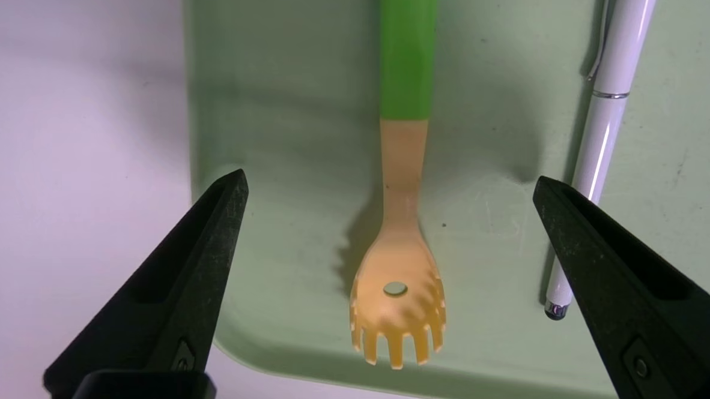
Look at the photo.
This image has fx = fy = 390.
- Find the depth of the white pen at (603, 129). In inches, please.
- Looks like 4.5 in.
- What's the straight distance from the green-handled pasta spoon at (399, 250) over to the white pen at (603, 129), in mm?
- 74 mm
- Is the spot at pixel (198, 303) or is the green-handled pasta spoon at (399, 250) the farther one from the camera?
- The green-handled pasta spoon at (399, 250) is deeper.
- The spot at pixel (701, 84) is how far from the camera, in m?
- The spot at pixel (701, 84) sits about 0.113 m away.
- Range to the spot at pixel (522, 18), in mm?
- Looks like 108 mm.
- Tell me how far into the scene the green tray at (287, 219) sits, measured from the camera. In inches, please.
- Close to 5.8 in.
